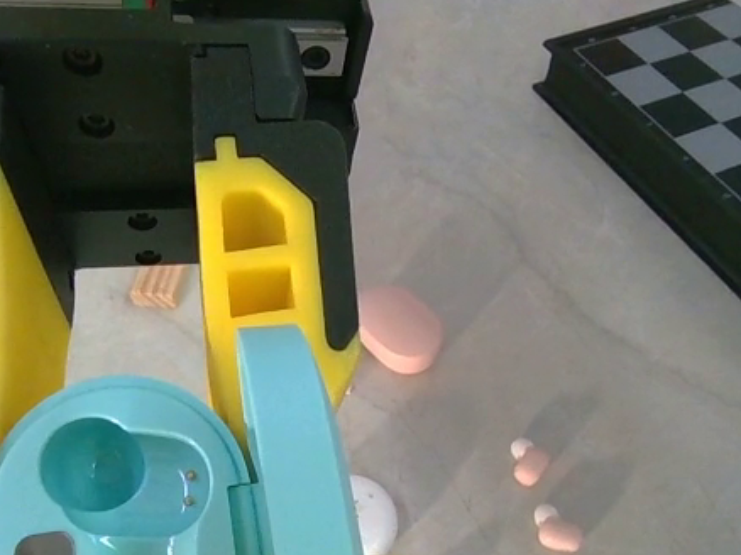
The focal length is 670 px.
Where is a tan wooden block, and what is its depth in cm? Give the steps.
Location: (154, 288)
Endpoints: (135, 284), (180, 287)
Size in pixels = √((180 − 135)² + (287 − 284)²) = 45 px
Real size ≈ 3.0 cm
Distance = focal length × real size ÷ size in pixels = 670 × 3.0 ÷ 45 = 44.7 cm
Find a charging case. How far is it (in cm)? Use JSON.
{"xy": [120, 528], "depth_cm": 9.6}
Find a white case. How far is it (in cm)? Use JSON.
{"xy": [376, 513], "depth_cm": 33.9}
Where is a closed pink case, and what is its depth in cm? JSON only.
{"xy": [400, 329], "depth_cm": 39.6}
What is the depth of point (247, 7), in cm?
13.5
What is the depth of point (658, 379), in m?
0.400
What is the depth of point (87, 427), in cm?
9.7
